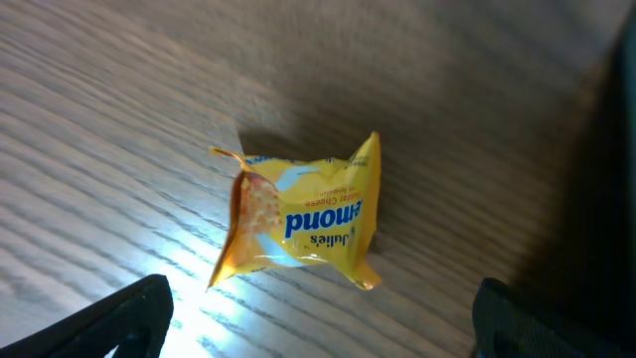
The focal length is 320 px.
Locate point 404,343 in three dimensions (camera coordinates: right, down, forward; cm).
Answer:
(4.2, 8.1, 15.9)

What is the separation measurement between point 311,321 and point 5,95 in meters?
0.179

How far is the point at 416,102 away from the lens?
149mm

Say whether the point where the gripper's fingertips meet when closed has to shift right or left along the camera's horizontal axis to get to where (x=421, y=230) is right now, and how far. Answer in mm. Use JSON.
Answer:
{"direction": "right", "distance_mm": 49}

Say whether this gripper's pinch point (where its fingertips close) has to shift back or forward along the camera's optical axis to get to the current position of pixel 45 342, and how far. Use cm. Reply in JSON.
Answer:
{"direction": "back", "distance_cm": 3.8}

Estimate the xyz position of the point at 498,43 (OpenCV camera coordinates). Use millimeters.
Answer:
(82, -63, 148)

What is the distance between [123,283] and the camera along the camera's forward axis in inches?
6.10

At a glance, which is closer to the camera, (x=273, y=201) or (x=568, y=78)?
(x=273, y=201)

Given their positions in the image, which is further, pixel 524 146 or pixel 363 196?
pixel 524 146

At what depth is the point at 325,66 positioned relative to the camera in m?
0.148

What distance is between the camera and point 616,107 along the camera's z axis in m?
0.150

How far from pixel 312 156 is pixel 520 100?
0.100m

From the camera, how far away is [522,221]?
0.503 feet

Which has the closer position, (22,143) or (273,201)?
(273,201)

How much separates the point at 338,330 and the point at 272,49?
0.138m

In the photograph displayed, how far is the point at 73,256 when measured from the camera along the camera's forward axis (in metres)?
0.154

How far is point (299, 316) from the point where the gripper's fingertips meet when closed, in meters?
0.071

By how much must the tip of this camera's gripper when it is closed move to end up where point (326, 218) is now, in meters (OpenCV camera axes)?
(0.003, -0.020, 0.019)

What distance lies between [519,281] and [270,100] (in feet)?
0.485

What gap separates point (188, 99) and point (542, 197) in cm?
17.3

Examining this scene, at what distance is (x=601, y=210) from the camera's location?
0.503 ft

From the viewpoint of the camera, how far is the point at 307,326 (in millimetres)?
157

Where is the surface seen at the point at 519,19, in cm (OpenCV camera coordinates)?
(9.2, -7.4, 14.8)

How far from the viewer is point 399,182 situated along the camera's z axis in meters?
0.151

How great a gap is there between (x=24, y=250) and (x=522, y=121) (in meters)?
0.245
